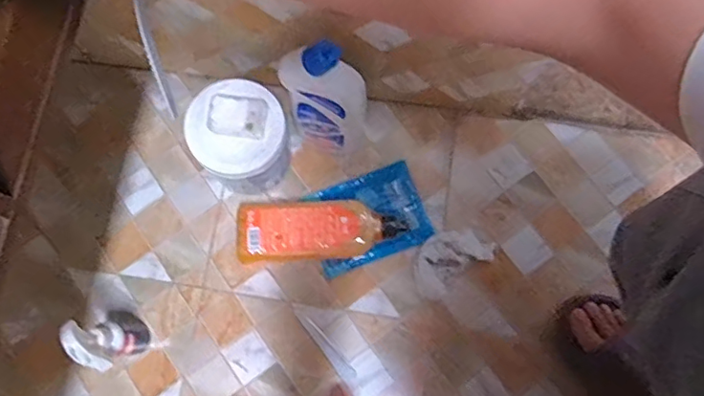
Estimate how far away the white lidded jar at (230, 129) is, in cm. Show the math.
Endpoints: (236, 78), (237, 193)
Physical size ≈ 14.0 cm
Apparent size = √((237 - 236)² + (193 - 78)²) = 115 px
Focal length ≈ 560 px
Distance = focal length · physical size / apparent size = 560 · 14.0 / 115 = 68.2 cm
